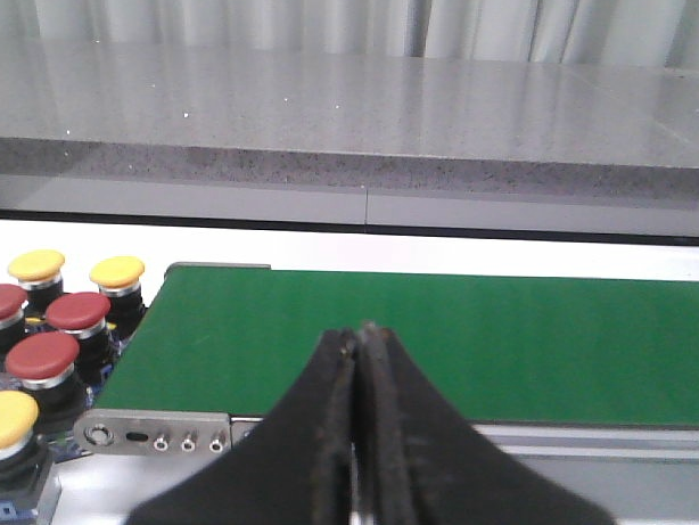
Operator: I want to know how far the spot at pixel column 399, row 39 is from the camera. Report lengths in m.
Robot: Depth: 1.015 meters.
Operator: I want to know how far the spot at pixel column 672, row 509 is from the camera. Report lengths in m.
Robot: Depth: 0.338 meters.
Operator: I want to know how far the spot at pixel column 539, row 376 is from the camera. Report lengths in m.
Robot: Depth: 0.331 meters.
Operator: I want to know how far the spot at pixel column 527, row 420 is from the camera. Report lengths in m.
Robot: Depth: 0.301 meters.
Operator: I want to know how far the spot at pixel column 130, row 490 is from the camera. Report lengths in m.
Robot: Depth: 0.340 meters.
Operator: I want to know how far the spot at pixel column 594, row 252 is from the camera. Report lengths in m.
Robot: Depth: 0.613 meters.
